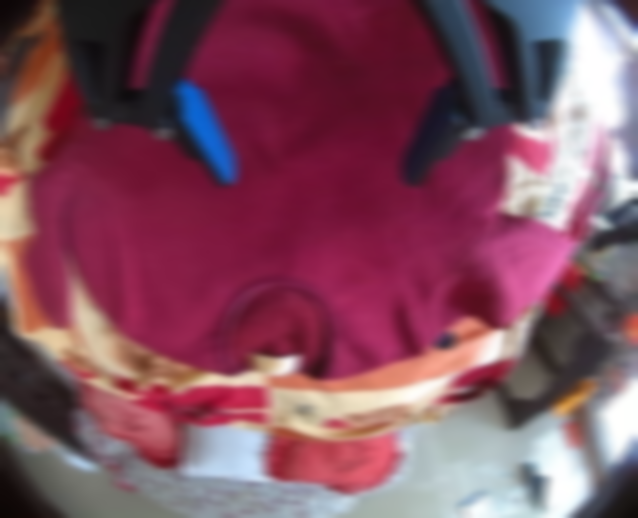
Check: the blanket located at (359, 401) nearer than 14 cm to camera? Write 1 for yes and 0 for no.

0

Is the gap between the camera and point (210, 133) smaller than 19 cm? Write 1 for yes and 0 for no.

1

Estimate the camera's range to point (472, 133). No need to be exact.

7 cm

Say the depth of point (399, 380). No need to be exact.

28 cm

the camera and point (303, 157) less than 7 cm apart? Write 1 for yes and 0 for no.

0

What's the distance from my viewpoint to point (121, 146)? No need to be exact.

12 cm

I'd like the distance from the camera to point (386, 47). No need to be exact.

12 cm

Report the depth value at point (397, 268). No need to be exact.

21 cm

